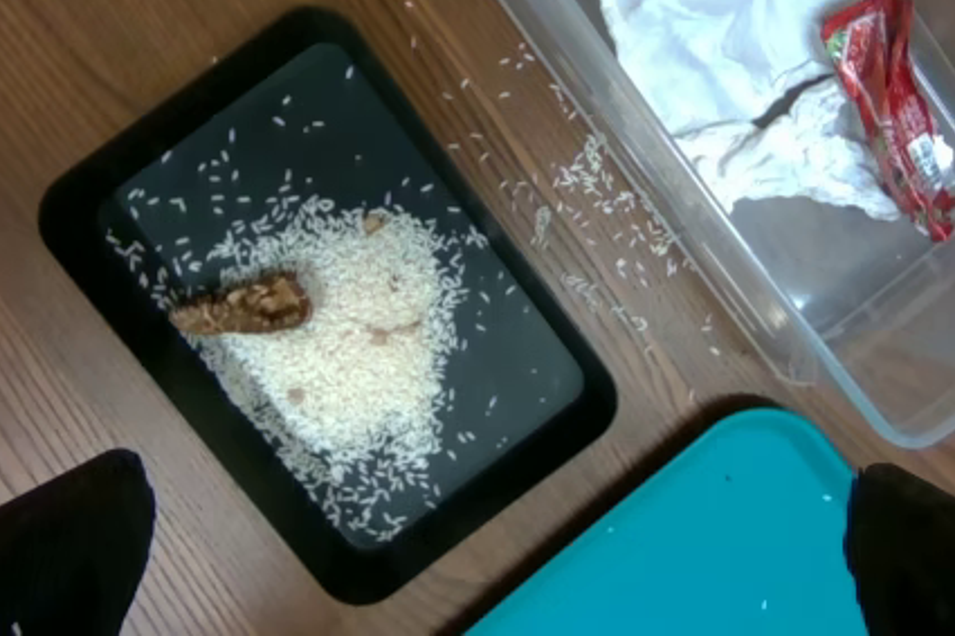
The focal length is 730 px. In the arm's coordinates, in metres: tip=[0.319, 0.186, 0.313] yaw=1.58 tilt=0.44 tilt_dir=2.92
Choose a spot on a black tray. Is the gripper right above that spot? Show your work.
Black tray: pixel (529, 392)
Going straight down, the gripper lands at: (442, 278)
Offset right in the image ≈ 0.049 m
Offset up in the image ≈ -0.064 m
Image right, in the arm's axes = (cos(yaw), sin(yaw)) = (cos(1.58), sin(1.58)) = (-0.009, 1.000)
Image up, in the arm's axes = (-sin(yaw), cos(yaw)) = (-1.000, -0.009)
Move = offset right × image right + offset up × image up = 0.049 × (-0.009, 1.000) + (-0.064) × (-1.000, -0.009) = (0.064, 0.050) m
Goal = tip + move = (0.319, 0.186) + (0.064, 0.050) = (0.383, 0.236) m
Distance to move = √(0.064² + 0.050²) = 0.081 m
Lined up (within 0.02 m)? 0.081 ≥ 0.02, so no
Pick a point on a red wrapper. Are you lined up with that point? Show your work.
Red wrapper: pixel (868, 30)
Going straight down, the gripper lands at: (442, 278)
Offset right in the image ≈ 0.220 m
Offset up in the image ≈ 0.135 m
Image right, in the arm's axes = (cos(yaw), sin(yaw)) = (cos(1.58), sin(1.58)) = (-0.009, 1.000)
Image up, in the arm's axes = (-sin(yaw), cos(yaw)) = (-1.000, -0.009)
Move = offset right × image right + offset up × image up = 0.220 × (-0.009, 1.000) + 0.135 × (-1.000, -0.009) = (-0.137, 0.219) m
Goal = tip + move = (0.319, 0.186) + (-0.137, 0.219) = (0.182, 0.405) m
Distance to move = √((-0.137)² + 0.219²) = 0.258 m
Lined up (within 0.02 m)? 0.258 ≥ 0.02, so no
